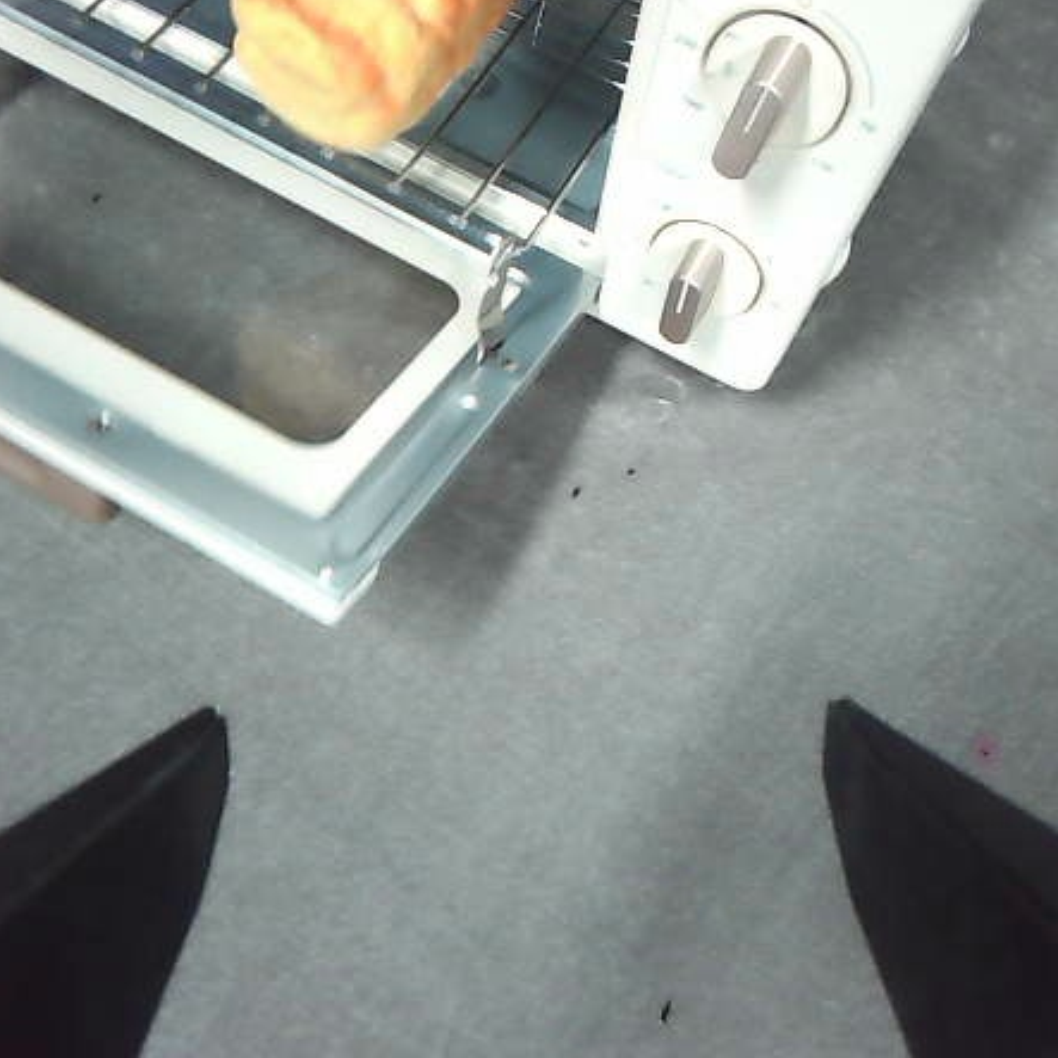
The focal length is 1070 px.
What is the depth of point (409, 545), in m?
0.367
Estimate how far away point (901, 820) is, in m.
0.100
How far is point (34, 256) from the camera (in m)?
0.403
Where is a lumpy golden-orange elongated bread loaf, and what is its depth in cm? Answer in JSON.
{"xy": [376, 5], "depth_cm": 30.3}
